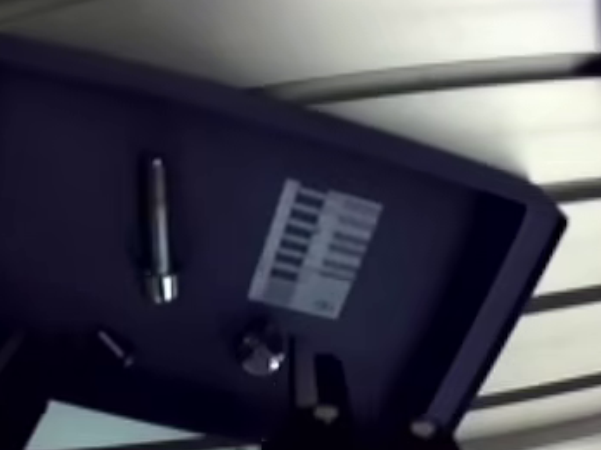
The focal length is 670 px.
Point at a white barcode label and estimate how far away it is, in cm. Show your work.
Position in the image: (323, 224)
Edge pixels: (267, 235), (359, 266)
Size in pixels = sqrt((359 - 267)^2 + (266 - 235)^2) = 97 px
Physical size ≈ 3.6 cm
Depth = focal length * physical size / size in pixels = 670 * 3.6 / 97 = 24.9 cm
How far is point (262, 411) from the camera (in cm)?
27.3
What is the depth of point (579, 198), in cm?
24.3
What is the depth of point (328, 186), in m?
0.228
